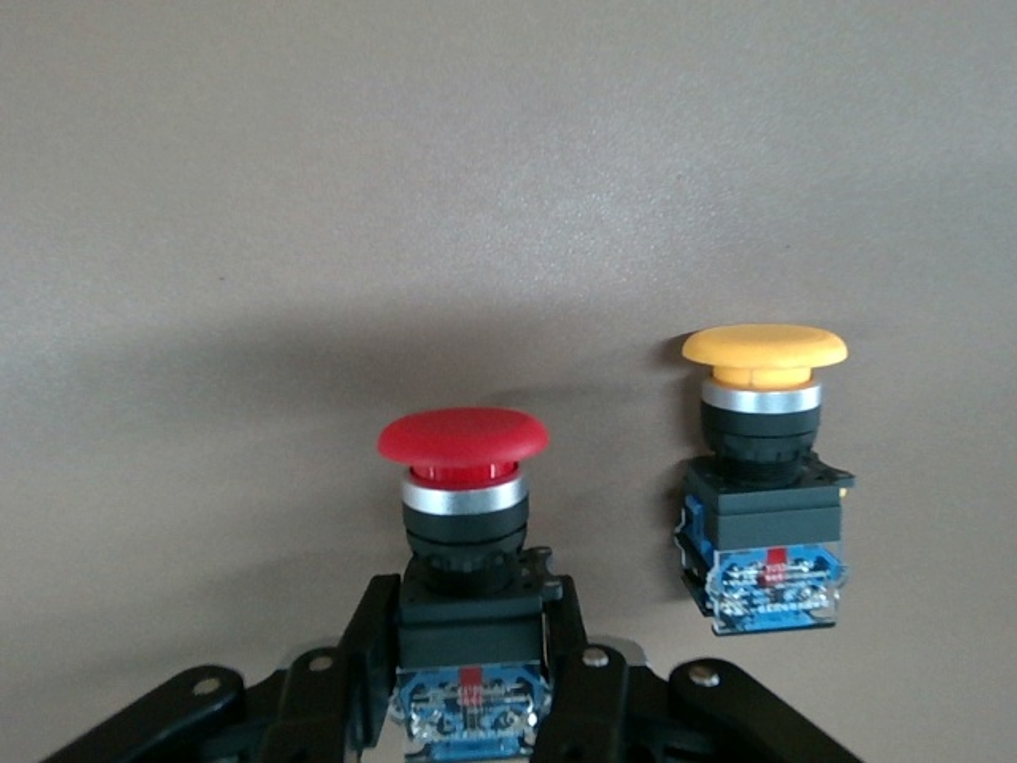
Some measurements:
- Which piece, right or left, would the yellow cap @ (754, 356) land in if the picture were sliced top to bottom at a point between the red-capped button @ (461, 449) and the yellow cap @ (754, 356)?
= right
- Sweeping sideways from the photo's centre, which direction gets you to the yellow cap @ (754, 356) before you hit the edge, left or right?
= right
